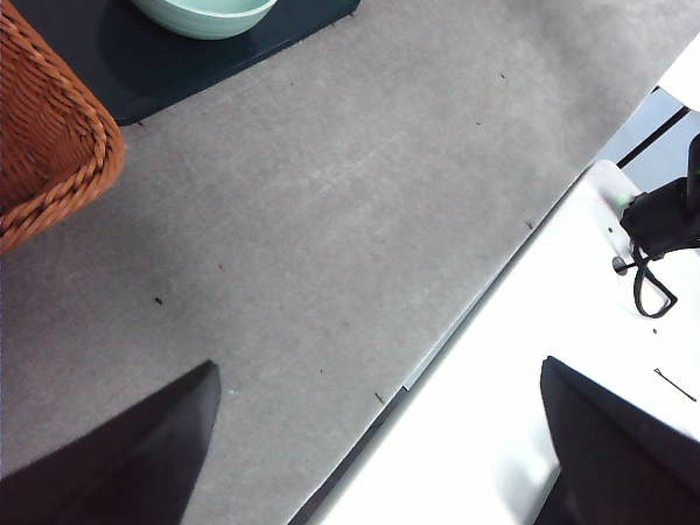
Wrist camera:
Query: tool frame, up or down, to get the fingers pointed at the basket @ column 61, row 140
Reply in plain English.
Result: For pointing at the basket @ column 61, row 140, the required vertical shift in gripper coordinates is up.
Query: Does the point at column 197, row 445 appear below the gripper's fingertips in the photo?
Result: Yes.
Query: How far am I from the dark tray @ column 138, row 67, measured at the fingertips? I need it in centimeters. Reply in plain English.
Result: Distance from the fingertips to the dark tray @ column 138, row 67: 33.3 cm.
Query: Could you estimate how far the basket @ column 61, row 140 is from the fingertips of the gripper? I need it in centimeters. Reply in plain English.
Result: Straight-line range from the fingertips to the basket @ column 61, row 140: 26.3 cm.
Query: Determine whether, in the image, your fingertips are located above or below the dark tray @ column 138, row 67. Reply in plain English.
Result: The fingertips appear below the dark tray @ column 138, row 67 in the image.
